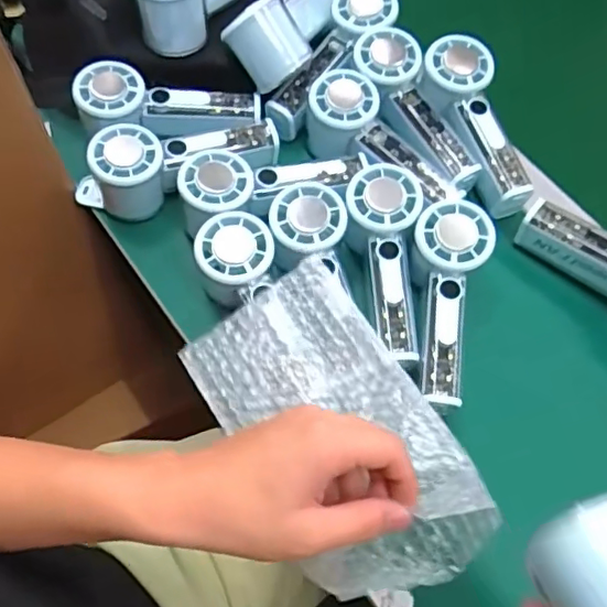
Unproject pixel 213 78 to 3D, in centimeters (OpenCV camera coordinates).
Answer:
(-7.7, -19.2, 53.8)

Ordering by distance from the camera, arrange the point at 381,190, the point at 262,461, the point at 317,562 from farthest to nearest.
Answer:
the point at 381,190, the point at 317,562, the point at 262,461

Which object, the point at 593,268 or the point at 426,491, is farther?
the point at 593,268

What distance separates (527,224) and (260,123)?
0.767 feet

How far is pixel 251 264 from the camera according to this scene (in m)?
0.448

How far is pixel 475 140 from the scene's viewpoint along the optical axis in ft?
1.748

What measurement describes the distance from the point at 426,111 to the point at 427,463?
1.017 ft

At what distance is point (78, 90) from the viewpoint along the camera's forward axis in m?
0.514

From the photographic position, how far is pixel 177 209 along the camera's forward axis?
0.530 meters

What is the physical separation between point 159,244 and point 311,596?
1.051 ft

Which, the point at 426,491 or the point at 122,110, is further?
the point at 122,110

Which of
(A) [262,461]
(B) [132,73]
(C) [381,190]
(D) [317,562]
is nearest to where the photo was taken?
(A) [262,461]

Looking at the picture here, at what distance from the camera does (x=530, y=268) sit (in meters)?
0.526

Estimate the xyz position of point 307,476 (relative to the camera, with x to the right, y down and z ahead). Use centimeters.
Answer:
(0.2, 8.7, 30.8)

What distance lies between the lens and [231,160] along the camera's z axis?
0.488 meters

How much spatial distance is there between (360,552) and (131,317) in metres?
0.545

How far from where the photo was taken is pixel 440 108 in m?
0.548

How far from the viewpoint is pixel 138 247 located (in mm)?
526

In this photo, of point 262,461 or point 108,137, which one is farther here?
point 108,137

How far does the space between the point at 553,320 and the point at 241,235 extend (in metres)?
0.277

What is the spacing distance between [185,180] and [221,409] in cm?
18.0

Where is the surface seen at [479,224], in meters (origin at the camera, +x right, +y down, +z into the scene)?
(0.130, -0.058, 0.466)

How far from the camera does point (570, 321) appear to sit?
0.526 m
